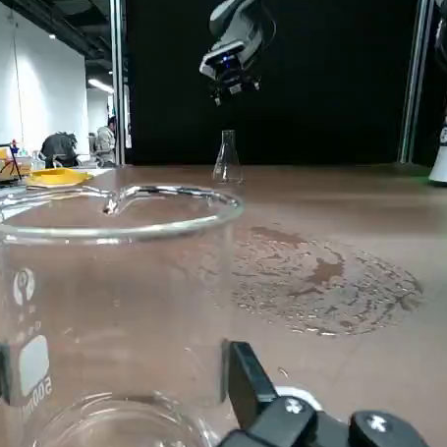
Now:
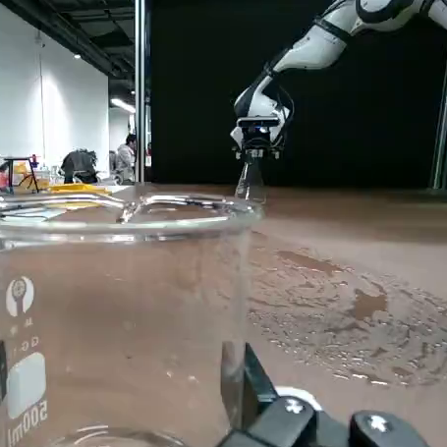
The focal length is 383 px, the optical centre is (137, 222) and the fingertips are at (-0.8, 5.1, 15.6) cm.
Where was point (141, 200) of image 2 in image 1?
[125, 190]
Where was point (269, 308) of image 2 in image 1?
[240, 278]
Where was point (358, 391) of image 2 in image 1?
[309, 342]
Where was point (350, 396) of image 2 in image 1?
[303, 347]
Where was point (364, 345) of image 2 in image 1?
[319, 304]
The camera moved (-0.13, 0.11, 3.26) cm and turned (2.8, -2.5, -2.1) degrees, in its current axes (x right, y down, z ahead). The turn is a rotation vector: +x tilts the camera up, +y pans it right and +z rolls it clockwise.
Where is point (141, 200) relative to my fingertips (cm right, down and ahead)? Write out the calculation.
Match in image 1: (125, 190)
Lens distortion: small
Without the rotation = (125, 190) rotated by (-2.8, 2.5, 2.1) degrees = (143, 209)
Parallax in y = 209 - 200 = 9 px, too small to triangulate
Depth by eye ≈ 20.5 cm
Right of the camera = (x - centre x) * depth / focal length = (141 - 137) * 20.5 / 383 = 0.2 cm
Down from the camera = (y - centre y) * depth / focal length = (200 - 222) * 20.5 / 383 = -1.2 cm
From the fingertips = (right, down, depth) - fingertips = (0.2, -1.2, 20.5) - (-0.8, 5.1, 15.6) = (1.0, -6.3, 4.9) cm
Between the fingers? no
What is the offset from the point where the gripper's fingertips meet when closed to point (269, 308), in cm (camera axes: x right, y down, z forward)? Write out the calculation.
Match in image 1: (240, 278)
Lens distortion: small, but the parallax is too slight for a reliable depth
Depth by eye ≈ 33.9 cm
Right of the camera = (x - centre x) * depth / focal length = (269 - 137) * 33.9 / 383 = 11.7 cm
Down from the camera = (y - centre y) * depth / focal length = (308 - 222) * 33.9 / 383 = 7.6 cm
From the fingertips = (right, down, depth) - fingertips = (11.7, 7.6, 33.9) - (-0.8, 5.1, 15.6) = (12.5, 2.5, 18.3) cm
Between the fingers? no
